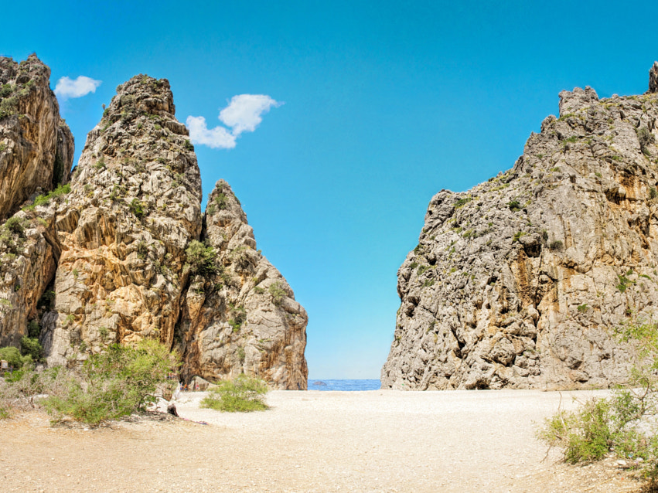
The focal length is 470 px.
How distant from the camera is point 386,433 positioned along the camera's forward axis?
15011 millimetres

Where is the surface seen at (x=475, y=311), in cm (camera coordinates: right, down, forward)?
(1086, 479, 3467)

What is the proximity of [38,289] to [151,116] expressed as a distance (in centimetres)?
1980

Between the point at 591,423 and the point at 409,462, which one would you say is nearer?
the point at 591,423

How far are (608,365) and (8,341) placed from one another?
131 feet

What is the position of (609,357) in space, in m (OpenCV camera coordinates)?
(17.67, 6.98, 29.18)

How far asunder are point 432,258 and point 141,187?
88.4 feet

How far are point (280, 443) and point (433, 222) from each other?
37376 millimetres

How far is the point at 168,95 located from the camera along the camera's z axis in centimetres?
4904

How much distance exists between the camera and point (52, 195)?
4072 cm

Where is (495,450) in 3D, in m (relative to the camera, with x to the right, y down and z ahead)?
(4.31, 5.27, 12.08)

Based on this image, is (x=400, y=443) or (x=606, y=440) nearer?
(x=606, y=440)

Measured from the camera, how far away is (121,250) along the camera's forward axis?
1505 inches

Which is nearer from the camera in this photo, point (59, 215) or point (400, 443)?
point (400, 443)

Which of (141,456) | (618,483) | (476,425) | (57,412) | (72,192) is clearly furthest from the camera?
(72,192)

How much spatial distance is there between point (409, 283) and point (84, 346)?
1086 inches

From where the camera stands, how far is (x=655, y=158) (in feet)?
118

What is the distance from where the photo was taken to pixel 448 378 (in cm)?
3435

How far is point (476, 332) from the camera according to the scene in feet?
111

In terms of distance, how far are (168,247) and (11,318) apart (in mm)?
11971

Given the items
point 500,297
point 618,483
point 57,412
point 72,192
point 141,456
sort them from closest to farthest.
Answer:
point 618,483 < point 141,456 < point 57,412 < point 500,297 < point 72,192

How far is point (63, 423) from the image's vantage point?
12695 millimetres

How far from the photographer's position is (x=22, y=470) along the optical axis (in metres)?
8.91
